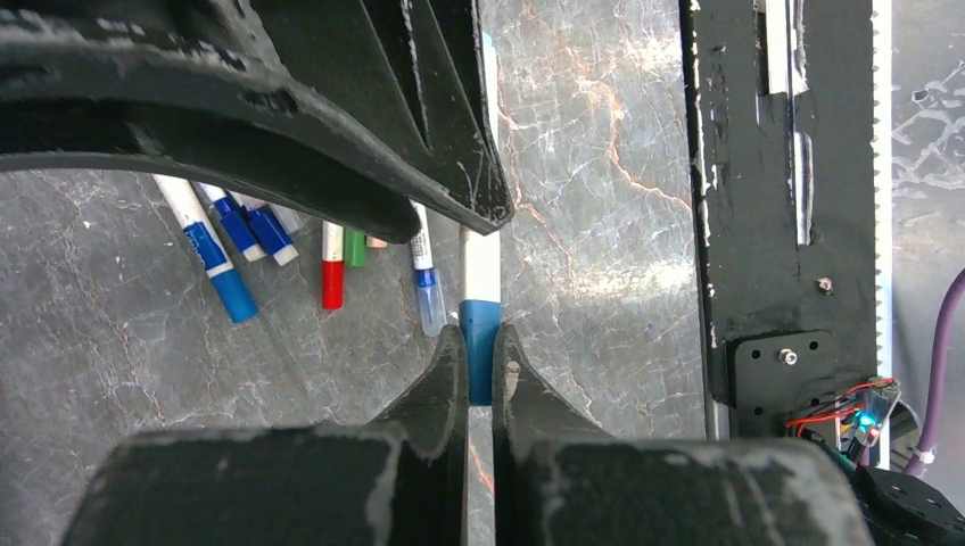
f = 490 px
**Question:** The blue cap near (236, 298): still ahead of the fingertips after they advance 20 cm in the direction they face?
a. Yes b. No
**Answer:** b. No

**Question:** What side-to-side motion aligns the claw with the blue cap near (236, 298)?
a. 14.9 cm left b. 14.9 cm right
**Answer:** a. 14.9 cm left

